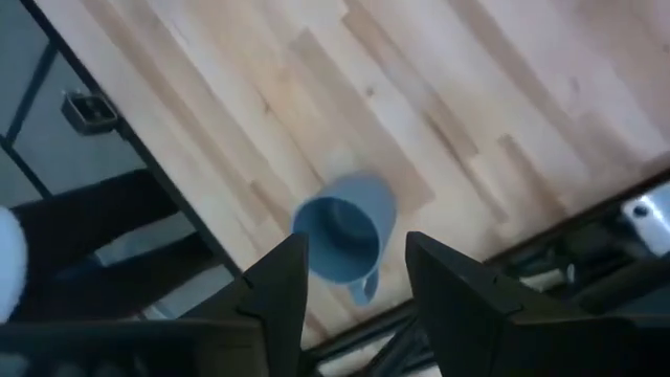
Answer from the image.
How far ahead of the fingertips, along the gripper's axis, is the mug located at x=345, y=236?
Around 10 in
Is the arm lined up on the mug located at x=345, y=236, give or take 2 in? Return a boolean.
False
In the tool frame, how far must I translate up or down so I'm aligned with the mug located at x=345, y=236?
5 in down
